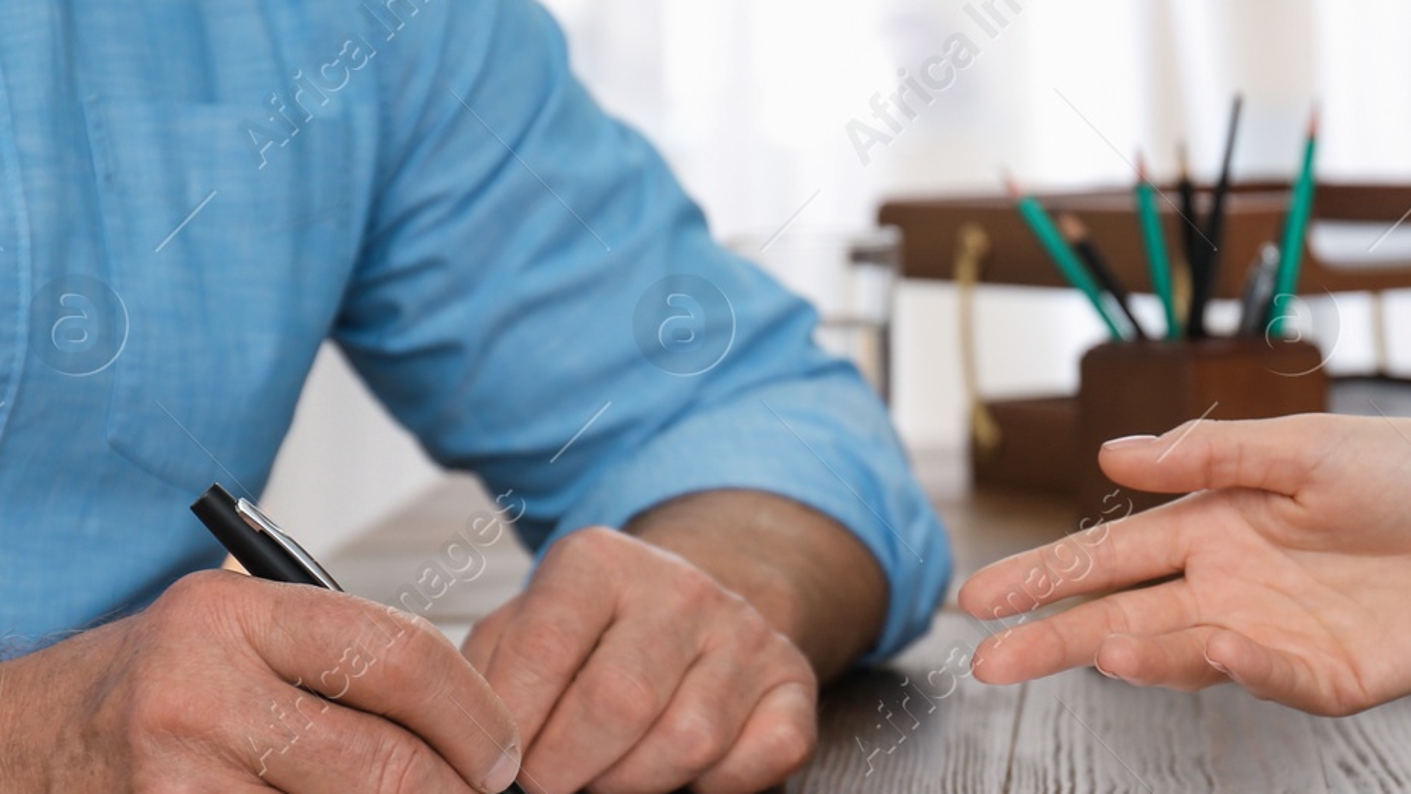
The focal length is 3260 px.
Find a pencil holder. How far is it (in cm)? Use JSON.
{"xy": [1185, 395], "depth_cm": 119.7}
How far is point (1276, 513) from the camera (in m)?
0.895
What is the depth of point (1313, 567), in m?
0.905
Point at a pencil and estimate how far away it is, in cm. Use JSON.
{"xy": [1217, 213], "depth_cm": 129.1}
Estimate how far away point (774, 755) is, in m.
0.921
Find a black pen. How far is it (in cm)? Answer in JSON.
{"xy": [307, 571], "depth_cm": 85.4}
